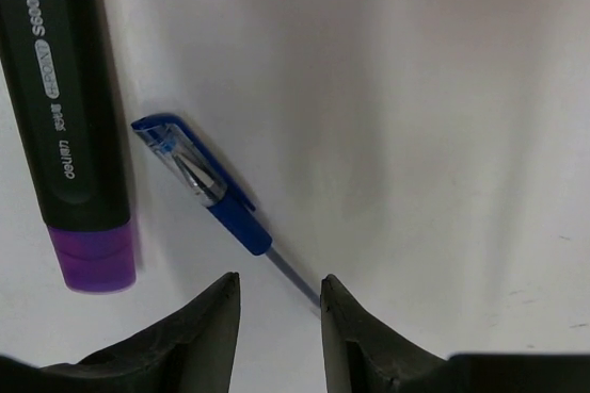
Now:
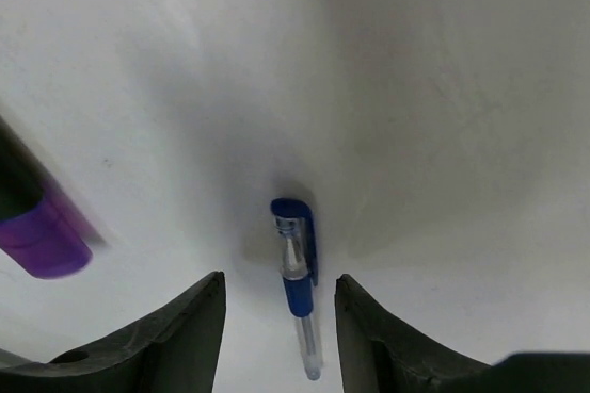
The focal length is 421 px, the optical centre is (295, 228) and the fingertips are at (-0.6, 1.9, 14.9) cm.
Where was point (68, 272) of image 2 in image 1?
[112, 289]
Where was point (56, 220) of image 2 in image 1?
[131, 240]
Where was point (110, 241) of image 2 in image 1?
[151, 266]
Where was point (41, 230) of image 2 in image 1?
[116, 246]
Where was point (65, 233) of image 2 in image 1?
[129, 253]
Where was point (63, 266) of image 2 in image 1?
[113, 284]
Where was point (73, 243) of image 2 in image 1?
[129, 263]
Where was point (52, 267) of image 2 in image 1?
[103, 284]
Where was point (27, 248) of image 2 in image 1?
[93, 262]
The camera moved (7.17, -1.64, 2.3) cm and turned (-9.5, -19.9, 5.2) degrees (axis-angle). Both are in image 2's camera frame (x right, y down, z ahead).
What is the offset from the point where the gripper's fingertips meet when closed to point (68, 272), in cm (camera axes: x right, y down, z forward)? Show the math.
Same point in image 1: (112, 289)
Lens distortion: small
With the camera's turn undone = (112, 289) rotated by (9.5, 19.9, -5.2) degrees = (272, 225)
Shift in x = 272 - 68 = 204 px
Pixels from centre = 272 - 295 = -23 px
Depth = (focal length * move right - pixels from centre * move ahead) / shift = (421 * 7.17 - (-23) * 2.3) / 204 = (3018.57 - (-52.9)) / 204 = 3071.47 / 204 = 15.1 cm
Right of the camera = (x - centre x) * depth / focal length = (68 - 295) * 15.1 / 421 = -8.1 cm
Down from the camera = (y - centre y) * depth / focal length = (272 - 228) * 15.1 / 421 = 1.6 cm
Offset = (right, down, depth) - fingertips = (-8.1, 1.6, 15.1) - (-0.6, 1.9, 14.9) = (-7.5, -0.3, 0.2) cm
Is that point where the fingertips would close? no
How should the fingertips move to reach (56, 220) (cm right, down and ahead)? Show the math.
Same point in image 1: (131, 240)
Lens distortion: small
With the camera's turn undone = (131, 240) rotated by (9.5, 19.9, -5.2) degrees = (283, 178)
Shift in x = 283 - 56 = 227 px
Pixels from centre = 283 - 295 = -12 px
Depth = (focal length * move right - pixels from centre * move ahead) / shift = (421 * 7.17 - (-12) * 2.3) / 227 = (3018.57 - (-27.6)) / 227 = 3046.17 / 227 = 13.4 cm
Right of the camera = (x - centre x) * depth / focal length = (56 - 295) * 13.4 / 421 = -7.6 cm
Down from the camera = (y - centre y) * depth / focal length = (220 - 228) * 13.4 / 421 = -0.3 cm
Offset = (right, down, depth) - fingertips = (-7.6, -0.3, 13.4) - (-0.6, 1.9, 14.9) = (-7.0, -2.2, -1.5) cm
Is that point where the fingertips would close? no
